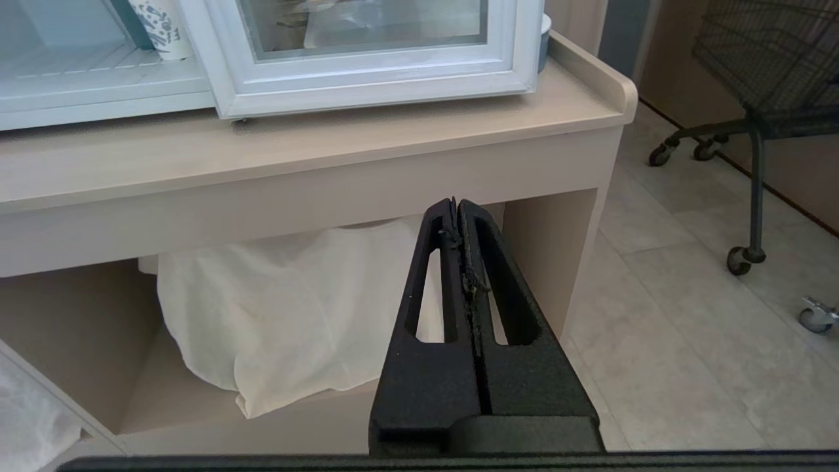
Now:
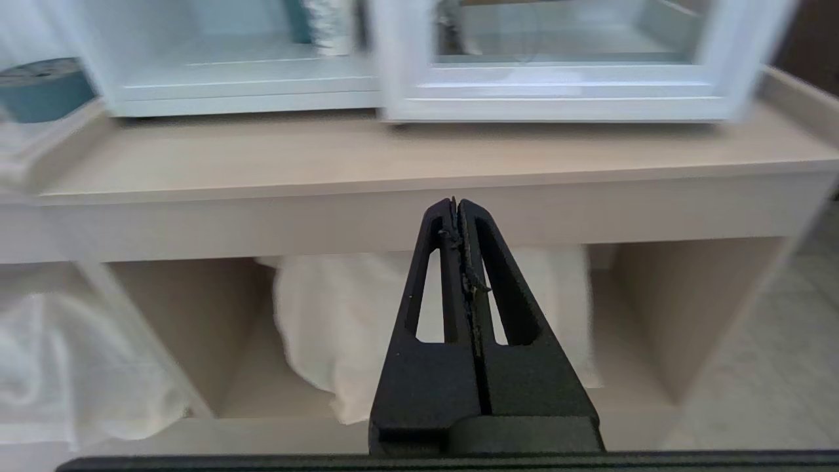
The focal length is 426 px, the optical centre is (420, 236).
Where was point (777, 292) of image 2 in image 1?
[663, 245]
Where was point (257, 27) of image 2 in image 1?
[103, 36]
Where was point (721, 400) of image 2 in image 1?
[619, 347]
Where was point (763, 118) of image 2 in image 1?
[565, 87]
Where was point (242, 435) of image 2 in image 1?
[150, 448]
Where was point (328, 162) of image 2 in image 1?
[166, 161]
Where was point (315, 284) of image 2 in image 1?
[197, 285]
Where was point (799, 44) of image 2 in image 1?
[666, 23]
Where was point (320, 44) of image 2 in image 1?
[159, 49]
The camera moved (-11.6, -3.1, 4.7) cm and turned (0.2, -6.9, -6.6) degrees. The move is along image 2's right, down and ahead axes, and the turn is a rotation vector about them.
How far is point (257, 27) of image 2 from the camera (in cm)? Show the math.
In image 1: (103, 36)
Lens distortion: small
Corrected for the turn = (103, 36) rotated by (-0.2, 6.9, 6.6) degrees = (199, 23)
Parallax in x = 199 − 257 = -58 px
Pixels from centre = 199 − 420 = -221 px
Depth = (focal length × move right − pixels from centre × move ahead) / parallax = (426 × (-11.6) − (-221) × 4.7) / (-58) = (-4941.6 − (-1038.7)) / (-58) = -3902.9 / (-58) = 67.3 cm
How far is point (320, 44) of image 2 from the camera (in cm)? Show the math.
In image 1: (159, 49)
Lens distortion: small
Corrected for the turn = (159, 49) rotated by (-0.2, 6.9, 6.6) degrees = (246, 38)
Parallax in x = 246 − 320 = -74 px
Pixels from centre = 246 − 420 = -174 px
Depth = (focal length × move right − pixels from centre × move ahead) / parallax = (426 × (-11.6) − (-174) × 4.7) / (-74) = (-4941.6 − (-817.8)) / (-74) = -4123.8 / (-74) = 55.7 cm
